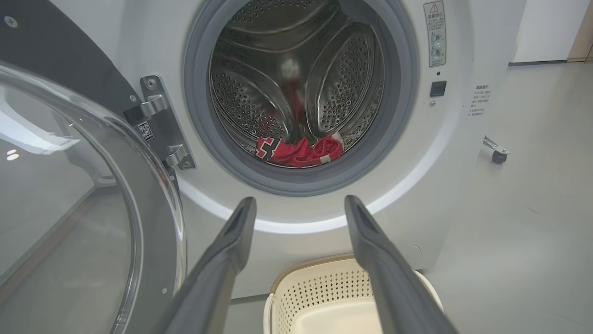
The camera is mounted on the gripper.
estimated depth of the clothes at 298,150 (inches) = 16.7
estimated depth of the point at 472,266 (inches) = 23.8
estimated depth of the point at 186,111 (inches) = 11.4
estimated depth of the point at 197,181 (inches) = 13.7
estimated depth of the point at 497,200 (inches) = 32.3
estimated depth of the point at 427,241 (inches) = 18.6
